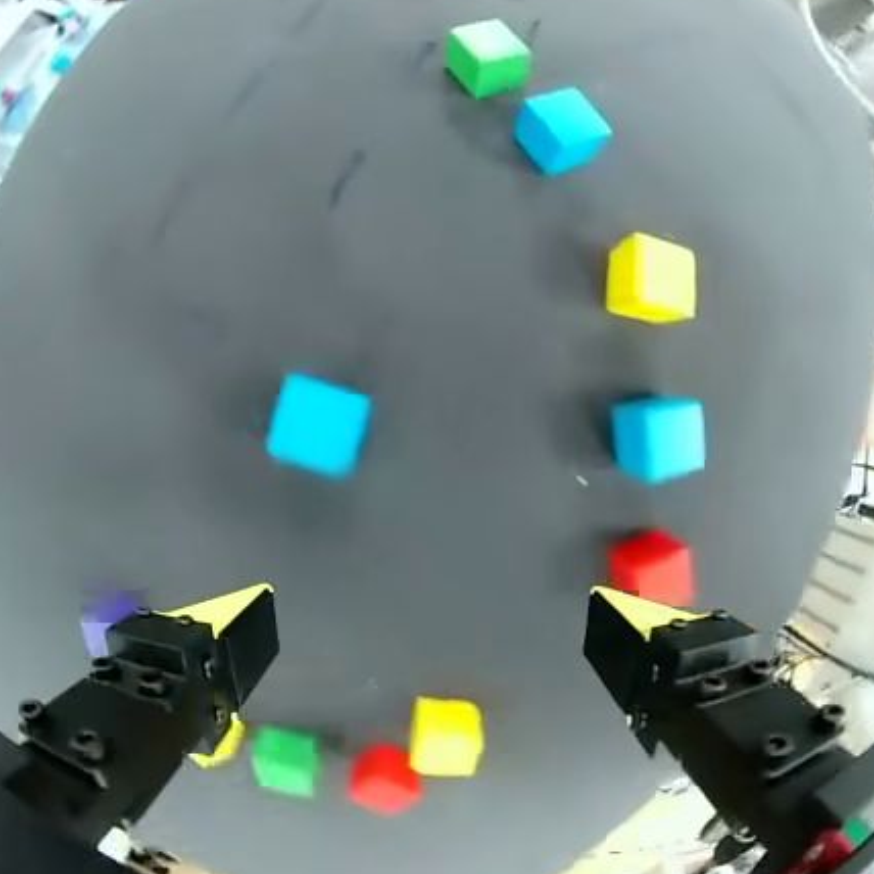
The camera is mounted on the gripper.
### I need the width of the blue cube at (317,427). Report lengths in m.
Probably around 0.035 m.

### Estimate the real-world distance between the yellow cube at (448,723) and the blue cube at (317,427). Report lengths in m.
The distance is about 0.157 m.

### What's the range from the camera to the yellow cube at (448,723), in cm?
About 18.0 cm.

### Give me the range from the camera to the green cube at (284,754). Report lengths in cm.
It's 17.9 cm away.

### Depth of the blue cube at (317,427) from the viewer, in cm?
Depth: 15.4 cm.

